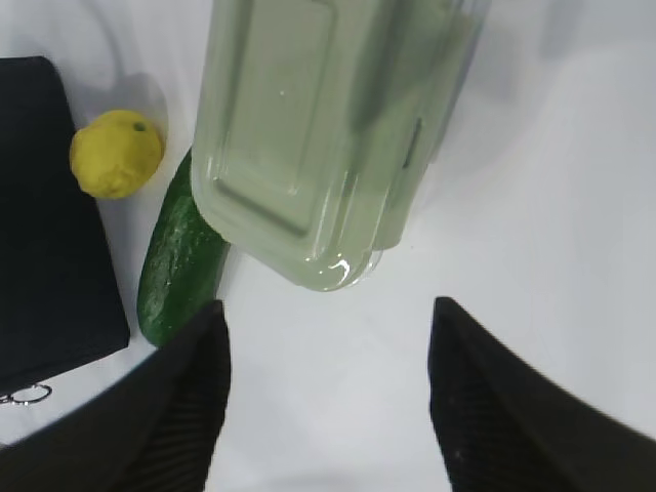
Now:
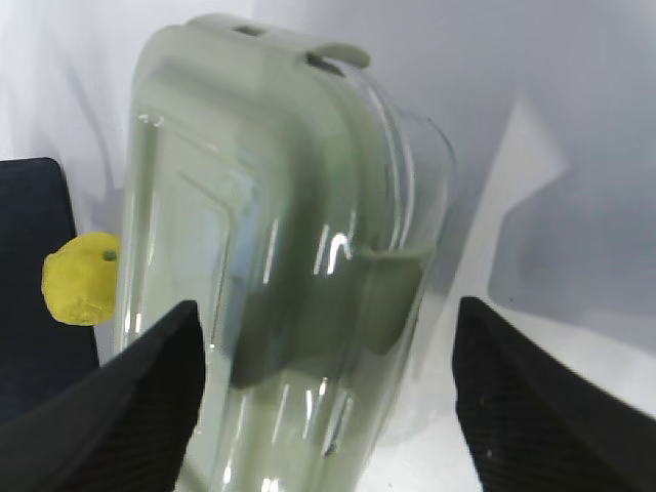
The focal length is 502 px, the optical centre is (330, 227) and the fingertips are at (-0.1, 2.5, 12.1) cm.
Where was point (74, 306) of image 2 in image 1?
[109, 173]
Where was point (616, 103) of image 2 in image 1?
out of view
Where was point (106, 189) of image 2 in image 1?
[115, 77]
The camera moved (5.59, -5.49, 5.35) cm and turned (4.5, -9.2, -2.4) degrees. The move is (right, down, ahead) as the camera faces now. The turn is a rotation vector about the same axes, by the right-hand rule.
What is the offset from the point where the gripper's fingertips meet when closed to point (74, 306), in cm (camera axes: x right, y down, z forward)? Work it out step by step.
Same point in image 1: (109, 173)
Lens distortion: small
With the camera's turn undone = (109, 173) rotated by (-4.5, 9.2, 2.4) degrees = (202, 208)
Shift in x = 202 - 74 = 128 px
Pixels from centre = 202 - 330 = -128 px
Depth = (focal length * move right - pixels from centre * move ahead) / shift = (502 * 5.59 - (-128) * 5.35) / 128 = (2806.18 - (-684.8)) / 128 = 3490.98 / 128 = 27.3 cm
Right of the camera = (x - centre x) * depth / focal length = (74 - 330) * 27.3 / 502 = -13.9 cm
Down from the camera = (y - centre y) * depth / focal length = (306 - 227) * 27.3 / 502 = 4.3 cm
From the fingertips = (right, down, depth) - fingertips = (-13.9, 4.3, 27.3) - (-0.1, 2.5, 12.1) = (-13.8, 1.8, 15.2) cm
Would closing now pinch that exact spot? no
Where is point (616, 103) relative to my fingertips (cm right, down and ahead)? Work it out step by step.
Same point in image 1: out of view, so can't triangulate
Estimated depth ~ 11.0 cm
Right of the camera = (x - centre x) * depth / focal length = (616 - 330) * 11.0 / 502 = 6.3 cm
Down from the camera = (y - centre y) * depth / focal length = (103 - 227) * 11.0 / 502 = -2.7 cm
From the fingertips = (right, down, depth) - fingertips = (6.3, -2.7, 11.0) - (-0.1, 2.5, 12.1) = (6.4, -5.2, -1.1) cm
Would closing now pinch that exact spot? no
